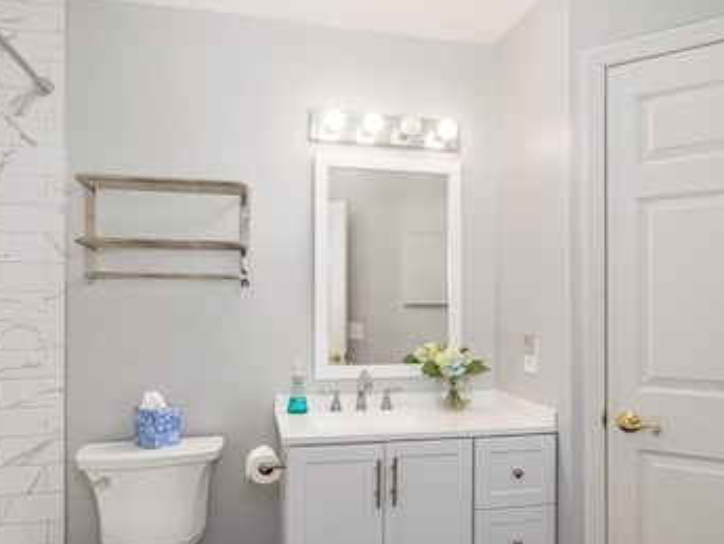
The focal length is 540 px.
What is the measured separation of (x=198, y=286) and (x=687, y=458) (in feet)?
5.97

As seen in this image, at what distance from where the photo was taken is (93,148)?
7.02 ft

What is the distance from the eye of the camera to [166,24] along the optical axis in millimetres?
2248

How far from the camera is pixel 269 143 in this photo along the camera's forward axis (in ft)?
7.49

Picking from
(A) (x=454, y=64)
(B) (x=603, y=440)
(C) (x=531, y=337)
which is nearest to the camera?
(B) (x=603, y=440)

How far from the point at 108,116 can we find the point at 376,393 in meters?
1.52

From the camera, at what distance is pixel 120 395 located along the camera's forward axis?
2.06 m

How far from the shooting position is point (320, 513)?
1670mm

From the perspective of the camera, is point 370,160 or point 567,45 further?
point 370,160

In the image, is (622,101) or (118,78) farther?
(118,78)

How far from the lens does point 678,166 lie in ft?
5.49

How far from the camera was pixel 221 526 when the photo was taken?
2095 mm

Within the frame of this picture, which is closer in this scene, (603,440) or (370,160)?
(603,440)

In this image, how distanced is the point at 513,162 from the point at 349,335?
100cm

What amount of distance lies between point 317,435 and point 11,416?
118 cm

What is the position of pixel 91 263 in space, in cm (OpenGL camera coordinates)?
(-103, 2, -209)

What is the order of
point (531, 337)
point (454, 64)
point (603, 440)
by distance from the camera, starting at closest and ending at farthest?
point (603, 440) < point (531, 337) < point (454, 64)

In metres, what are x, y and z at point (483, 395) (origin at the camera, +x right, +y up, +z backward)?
(0.54, -0.56, -2.34)

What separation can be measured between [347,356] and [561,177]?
1084 mm

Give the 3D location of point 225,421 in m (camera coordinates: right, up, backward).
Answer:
(-0.54, -0.60, -2.12)

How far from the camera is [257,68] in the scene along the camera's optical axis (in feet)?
7.57

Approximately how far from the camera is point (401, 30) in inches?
94.6

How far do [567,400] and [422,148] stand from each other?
48.6 inches
